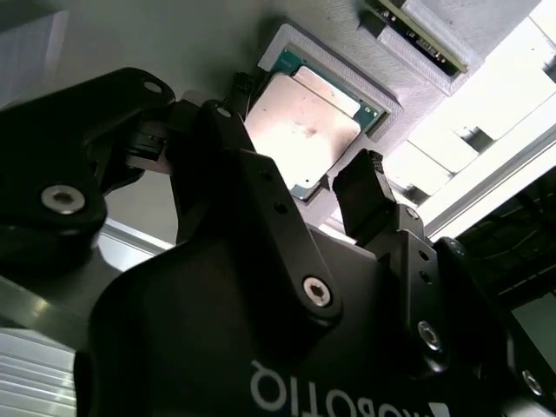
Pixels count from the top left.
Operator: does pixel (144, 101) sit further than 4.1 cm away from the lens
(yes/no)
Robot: yes
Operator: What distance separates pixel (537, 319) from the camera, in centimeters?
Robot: Approximately 105.9 cm.
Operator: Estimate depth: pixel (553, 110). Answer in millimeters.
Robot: Its depth is about 157 mm.
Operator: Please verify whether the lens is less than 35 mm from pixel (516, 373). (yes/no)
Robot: no
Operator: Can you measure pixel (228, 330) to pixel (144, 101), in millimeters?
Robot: Estimated: 70 mm.
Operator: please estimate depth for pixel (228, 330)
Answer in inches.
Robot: That's 2.5 in.
